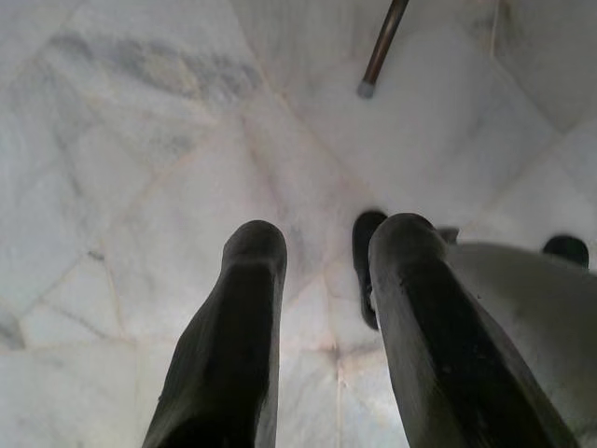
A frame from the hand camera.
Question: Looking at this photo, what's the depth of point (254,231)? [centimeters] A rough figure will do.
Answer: 9 centimeters

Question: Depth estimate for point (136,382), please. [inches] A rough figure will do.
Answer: 25 inches

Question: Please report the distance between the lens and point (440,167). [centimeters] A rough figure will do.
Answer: 56 centimeters

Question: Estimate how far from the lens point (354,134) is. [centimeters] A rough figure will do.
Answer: 57 centimeters

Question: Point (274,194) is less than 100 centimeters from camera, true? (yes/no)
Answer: yes

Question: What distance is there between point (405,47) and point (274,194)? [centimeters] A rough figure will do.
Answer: 29 centimeters

